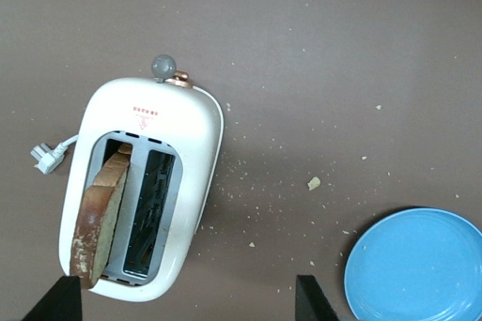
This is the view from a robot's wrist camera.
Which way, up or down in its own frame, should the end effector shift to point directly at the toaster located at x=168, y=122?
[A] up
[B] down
[A]

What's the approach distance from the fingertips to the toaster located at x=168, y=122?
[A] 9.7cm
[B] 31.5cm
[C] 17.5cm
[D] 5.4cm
[C]

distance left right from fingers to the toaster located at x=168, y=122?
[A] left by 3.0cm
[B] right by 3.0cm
[A]

